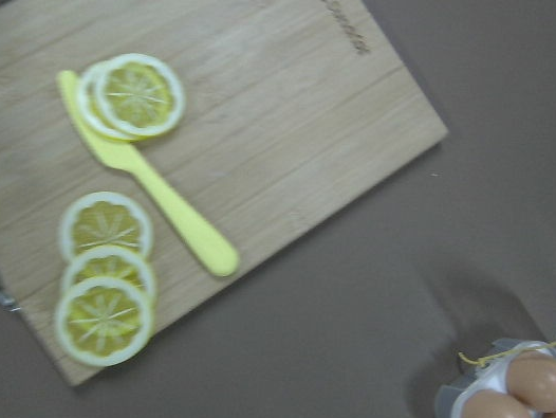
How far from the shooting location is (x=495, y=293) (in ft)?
1.28

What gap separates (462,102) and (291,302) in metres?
0.22

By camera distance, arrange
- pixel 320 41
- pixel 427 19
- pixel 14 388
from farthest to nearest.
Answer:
pixel 427 19
pixel 320 41
pixel 14 388

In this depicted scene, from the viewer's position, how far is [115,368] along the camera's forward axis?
1.114ft

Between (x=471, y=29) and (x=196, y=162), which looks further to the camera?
(x=471, y=29)

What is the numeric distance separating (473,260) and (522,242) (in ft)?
0.16

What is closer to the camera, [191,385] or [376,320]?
[191,385]

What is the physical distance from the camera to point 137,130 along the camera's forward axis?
0.33m

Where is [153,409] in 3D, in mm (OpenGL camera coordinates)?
(-85, -137, -341)

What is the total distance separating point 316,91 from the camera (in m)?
0.37

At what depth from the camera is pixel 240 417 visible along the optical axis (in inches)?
13.75

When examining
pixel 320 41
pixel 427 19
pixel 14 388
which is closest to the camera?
pixel 14 388

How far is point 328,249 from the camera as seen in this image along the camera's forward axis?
1.222 feet

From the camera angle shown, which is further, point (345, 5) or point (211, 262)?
point (345, 5)

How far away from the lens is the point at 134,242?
1.075ft

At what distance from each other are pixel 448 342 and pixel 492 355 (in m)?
0.03

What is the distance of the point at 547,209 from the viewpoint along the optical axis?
1.332 feet

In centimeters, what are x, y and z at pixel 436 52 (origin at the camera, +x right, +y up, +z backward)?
(13.2, 13.1, -40.6)

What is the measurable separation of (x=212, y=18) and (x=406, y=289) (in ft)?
0.82

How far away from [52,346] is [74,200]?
9.4cm

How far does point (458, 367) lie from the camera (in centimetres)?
37.7

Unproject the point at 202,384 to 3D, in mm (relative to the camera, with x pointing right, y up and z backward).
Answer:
(-53, -123, -347)

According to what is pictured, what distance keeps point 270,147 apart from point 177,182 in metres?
0.07
